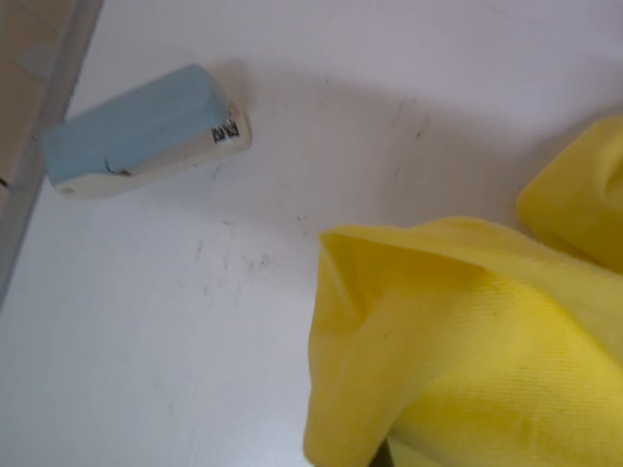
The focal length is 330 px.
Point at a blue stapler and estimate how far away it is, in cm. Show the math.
Location: (172, 126)
Endpoints: (46, 172), (230, 102)
Apparent size = √((230 − 46)² + (172 − 102)²) = 197 px
Physical size ≈ 14.2 cm
Distance from the camera = focal length × physical size ÷ apparent size = 330 × 14.2 ÷ 197 = 23.8 cm
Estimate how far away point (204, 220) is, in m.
0.284
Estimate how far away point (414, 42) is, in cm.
31.0
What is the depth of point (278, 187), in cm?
28.8
